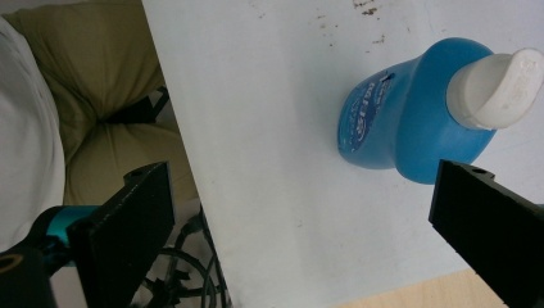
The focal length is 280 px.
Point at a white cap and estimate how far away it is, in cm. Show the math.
Location: (493, 86)
Edge pixels: (490, 55), (503, 127)
Size in pixels = sqrt((503 - 490)**2 + (127 - 55)**2) = 73 px
Physical size ~ 3.2 cm
Distance = focal length * physical size / size in pixels = 280 * 3.2 / 73 = 12.3 cm
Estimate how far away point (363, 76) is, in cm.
30.8
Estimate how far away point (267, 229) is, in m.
0.315
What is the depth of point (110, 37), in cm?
42.6
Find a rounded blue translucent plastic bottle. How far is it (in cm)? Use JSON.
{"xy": [400, 132], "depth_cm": 15.9}
